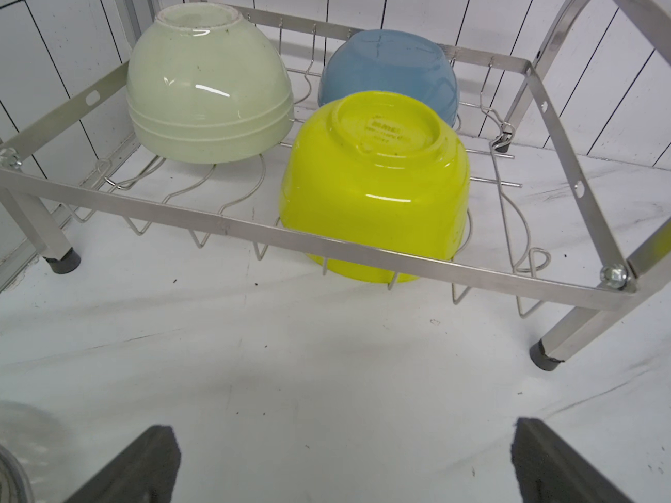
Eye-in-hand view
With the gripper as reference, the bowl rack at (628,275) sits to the right.
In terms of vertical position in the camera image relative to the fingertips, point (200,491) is further down.
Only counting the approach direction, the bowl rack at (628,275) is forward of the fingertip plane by 6.9 cm.
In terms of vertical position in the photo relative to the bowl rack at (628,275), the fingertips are further down.
